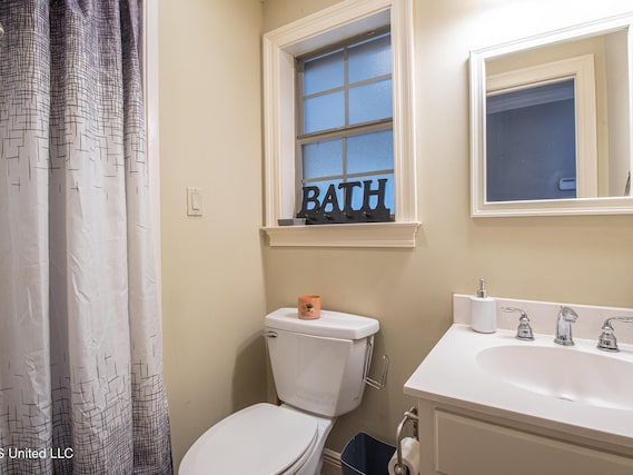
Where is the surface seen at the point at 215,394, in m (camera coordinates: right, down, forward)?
(-0.43, 0.67, 1.38)

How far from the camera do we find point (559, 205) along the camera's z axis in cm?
97

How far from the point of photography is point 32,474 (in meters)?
0.84

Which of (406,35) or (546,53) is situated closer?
(546,53)

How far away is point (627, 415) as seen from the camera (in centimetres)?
56

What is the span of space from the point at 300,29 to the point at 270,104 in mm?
364

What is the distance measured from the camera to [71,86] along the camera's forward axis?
894 mm

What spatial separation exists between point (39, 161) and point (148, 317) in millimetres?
519

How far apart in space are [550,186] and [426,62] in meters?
0.65

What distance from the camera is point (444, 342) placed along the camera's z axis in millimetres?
972

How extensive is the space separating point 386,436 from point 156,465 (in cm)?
86

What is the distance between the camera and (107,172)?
98cm

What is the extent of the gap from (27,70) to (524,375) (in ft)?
5.16

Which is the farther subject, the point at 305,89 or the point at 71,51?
the point at 305,89

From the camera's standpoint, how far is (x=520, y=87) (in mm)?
1043

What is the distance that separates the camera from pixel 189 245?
1280mm

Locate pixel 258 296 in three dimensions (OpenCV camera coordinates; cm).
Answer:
(-28, 29, 159)

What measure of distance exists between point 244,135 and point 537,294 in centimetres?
136

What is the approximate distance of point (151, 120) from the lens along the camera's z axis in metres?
1.15

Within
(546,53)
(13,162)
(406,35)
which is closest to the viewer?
(13,162)

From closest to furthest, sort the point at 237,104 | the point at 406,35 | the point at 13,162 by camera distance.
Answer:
the point at 13,162 < the point at 406,35 < the point at 237,104

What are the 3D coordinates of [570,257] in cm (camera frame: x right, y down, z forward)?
(81, 6, 97)
